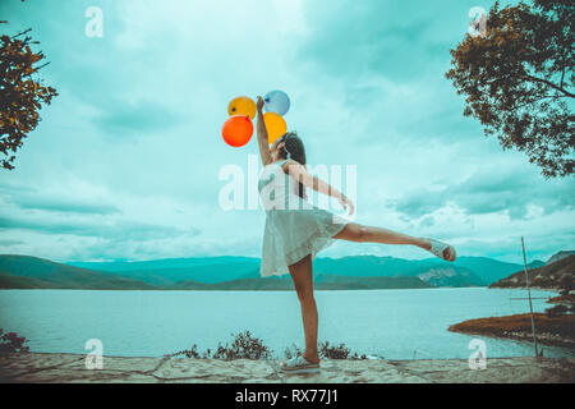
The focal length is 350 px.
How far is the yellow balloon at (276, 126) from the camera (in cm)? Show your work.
Edge pixels: (271, 112), (271, 143)
True size ≈ 34.8 cm
Size in pixels = 143 - 112 = 31 px
Depth = focal length * true size / size in pixels = 350 * 34.8 / 31 = 392.9 cm
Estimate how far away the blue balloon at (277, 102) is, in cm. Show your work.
Edge pixels: (264, 102), (291, 102)
True size ≈ 30.2 cm
Size in pixels = 291 - 264 = 27 px
Depth = focal length * true size / size in pixels = 350 * 30.2 / 27 = 391.5 cm
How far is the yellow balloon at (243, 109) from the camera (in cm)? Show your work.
Edge pixels: (227, 107), (256, 107)
True size ≈ 31.4 cm
Size in pixels = 256 - 227 = 29 px
Depth = focal length * true size / size in pixels = 350 * 31.4 / 29 = 379.0 cm
